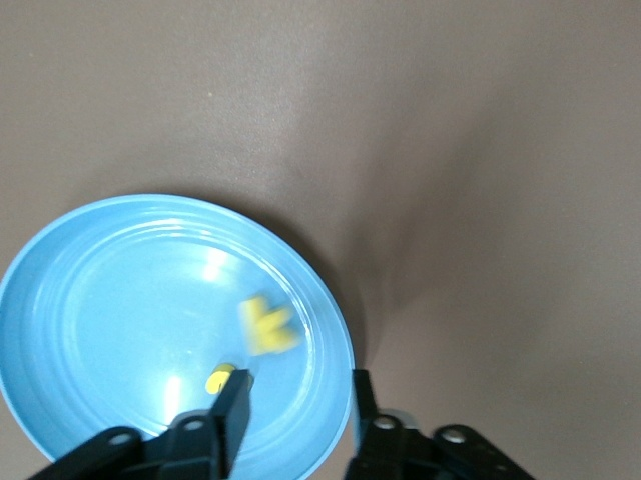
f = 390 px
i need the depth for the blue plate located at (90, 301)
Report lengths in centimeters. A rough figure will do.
The depth of the blue plate located at (90, 301) is 22 cm.
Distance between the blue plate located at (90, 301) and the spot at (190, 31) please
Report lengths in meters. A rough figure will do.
In the real scene, the blue plate located at (90, 301) and the spot at (190, 31) are separated by 0.16 m, point to point.
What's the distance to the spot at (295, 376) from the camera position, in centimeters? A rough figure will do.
The spot at (295, 376) is at a depth of 23 cm.
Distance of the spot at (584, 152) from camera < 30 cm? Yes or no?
Yes.
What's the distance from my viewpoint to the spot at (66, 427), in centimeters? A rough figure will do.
The distance from the camera to the spot at (66, 427) is 23 cm.
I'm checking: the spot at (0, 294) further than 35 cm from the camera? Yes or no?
No.
